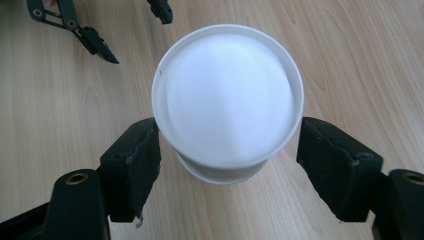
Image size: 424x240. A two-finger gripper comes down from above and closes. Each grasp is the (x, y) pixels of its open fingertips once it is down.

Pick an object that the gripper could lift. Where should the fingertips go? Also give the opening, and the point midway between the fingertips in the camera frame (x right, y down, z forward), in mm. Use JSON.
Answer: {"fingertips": [[150, 101], [304, 118]], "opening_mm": 90, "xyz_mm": [8, -6, 126]}

